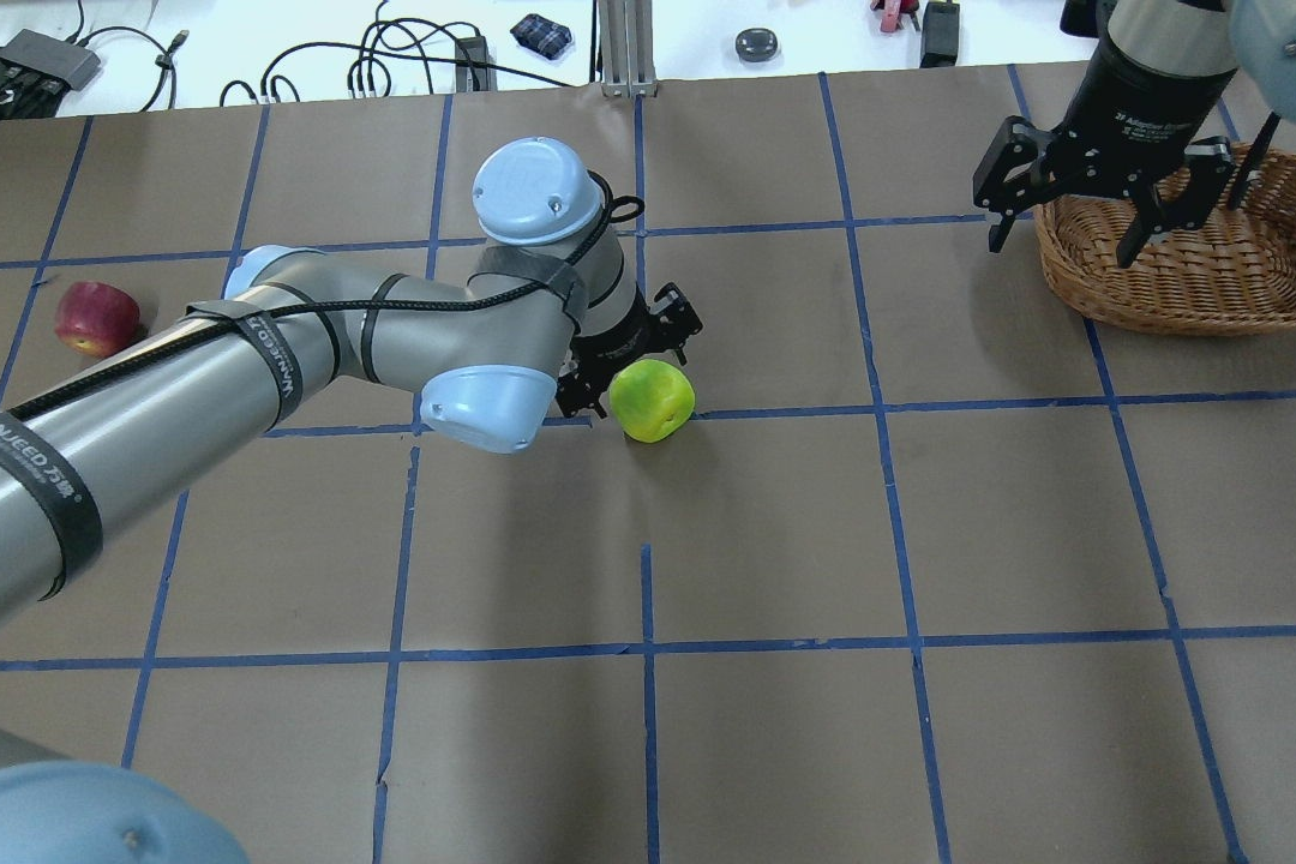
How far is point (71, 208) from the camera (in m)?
1.05
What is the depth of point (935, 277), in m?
0.94
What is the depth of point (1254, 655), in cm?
75.0
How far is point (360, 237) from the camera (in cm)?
100.2
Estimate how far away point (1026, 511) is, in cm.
82.1
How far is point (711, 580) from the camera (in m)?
0.81
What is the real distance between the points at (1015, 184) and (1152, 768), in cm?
51.3
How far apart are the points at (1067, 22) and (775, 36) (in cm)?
72.2
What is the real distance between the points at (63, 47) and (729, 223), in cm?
106.6
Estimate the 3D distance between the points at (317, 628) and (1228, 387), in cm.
95.0
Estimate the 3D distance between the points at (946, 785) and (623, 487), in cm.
39.6
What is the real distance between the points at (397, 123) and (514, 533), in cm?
58.3
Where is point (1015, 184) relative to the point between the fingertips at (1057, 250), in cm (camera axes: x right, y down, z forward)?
-4.6, -4.0, -3.2
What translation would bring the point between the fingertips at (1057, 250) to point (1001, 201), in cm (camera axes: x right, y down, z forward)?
-5.8, -2.7, -3.5
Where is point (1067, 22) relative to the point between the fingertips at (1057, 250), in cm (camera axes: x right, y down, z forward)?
-3.4, -13.2, -7.8
